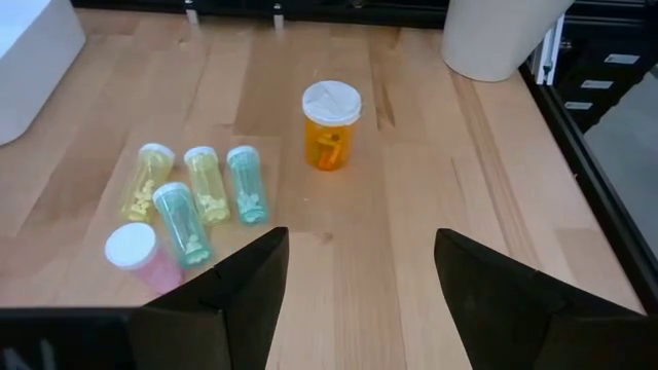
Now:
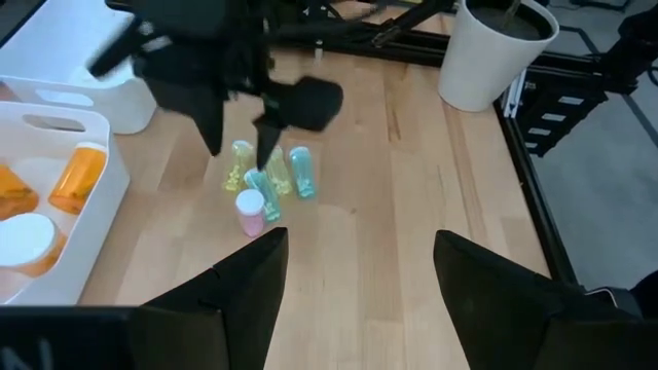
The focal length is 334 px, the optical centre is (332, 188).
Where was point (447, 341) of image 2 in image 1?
out of view
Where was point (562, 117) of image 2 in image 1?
[609, 83]
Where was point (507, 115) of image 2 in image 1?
[541, 82]
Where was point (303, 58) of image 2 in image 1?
[259, 30]
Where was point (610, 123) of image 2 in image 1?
[636, 98]
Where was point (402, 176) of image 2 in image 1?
[400, 178]
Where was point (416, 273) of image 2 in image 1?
[432, 336]
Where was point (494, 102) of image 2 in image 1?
[519, 67]
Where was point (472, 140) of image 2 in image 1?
[497, 119]
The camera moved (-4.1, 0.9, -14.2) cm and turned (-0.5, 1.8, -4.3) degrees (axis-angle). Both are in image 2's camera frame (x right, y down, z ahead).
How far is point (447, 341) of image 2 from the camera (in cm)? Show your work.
Same point in image 1: out of view, so can't triangulate
Estimated depth ~ 33.7 cm
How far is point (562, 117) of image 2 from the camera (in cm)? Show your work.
Same point in image 1: (609, 83)
Lens distortion: small
Without the rotation = (609, 83) rotated by (0.5, -1.8, 4.3) degrees = (599, 103)
Parallax in x = 599 - 562 = 37 px
Pixels from centre = 599 - 332 = 267 px
Depth = (focal length * move right - pixels from centre * move ahead) / parallax = (334 * (-4.1) - 267 * (-14.2)) / 37 = (-1369.4 - (-3791.4)) / 37 = 2422 / 37 = 65.5 cm
